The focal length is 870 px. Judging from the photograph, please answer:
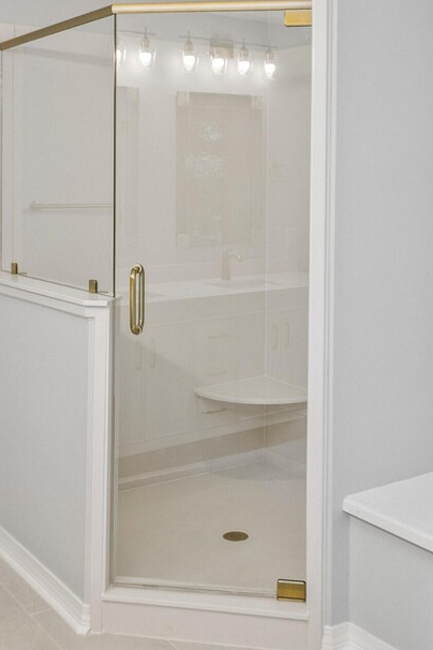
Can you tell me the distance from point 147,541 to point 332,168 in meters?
1.27

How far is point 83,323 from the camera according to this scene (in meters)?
2.70

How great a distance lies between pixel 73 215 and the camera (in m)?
2.88

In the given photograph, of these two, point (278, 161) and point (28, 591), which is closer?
point (278, 161)

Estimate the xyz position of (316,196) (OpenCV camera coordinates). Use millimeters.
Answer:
(281, -359, 2431)

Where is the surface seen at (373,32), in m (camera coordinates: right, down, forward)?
(0.45, -0.83, 2.44)

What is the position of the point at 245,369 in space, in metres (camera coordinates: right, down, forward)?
(0.09, 0.13, 2.58)

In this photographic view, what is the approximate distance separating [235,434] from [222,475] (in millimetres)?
136

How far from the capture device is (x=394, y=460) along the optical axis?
8.78 feet

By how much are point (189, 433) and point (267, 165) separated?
32.6 inches

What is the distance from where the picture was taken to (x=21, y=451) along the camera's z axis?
10.3 feet

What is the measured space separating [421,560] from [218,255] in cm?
100

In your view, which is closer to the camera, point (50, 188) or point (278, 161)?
point (278, 161)

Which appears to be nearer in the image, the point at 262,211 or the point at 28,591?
the point at 262,211

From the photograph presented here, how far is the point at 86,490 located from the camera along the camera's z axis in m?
2.73

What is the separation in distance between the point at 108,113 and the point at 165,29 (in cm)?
31

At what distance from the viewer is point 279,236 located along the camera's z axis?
8.26 feet

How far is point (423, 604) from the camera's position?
2392 millimetres

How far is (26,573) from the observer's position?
3121 mm

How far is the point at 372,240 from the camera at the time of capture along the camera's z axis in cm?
253

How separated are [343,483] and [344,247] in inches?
26.9
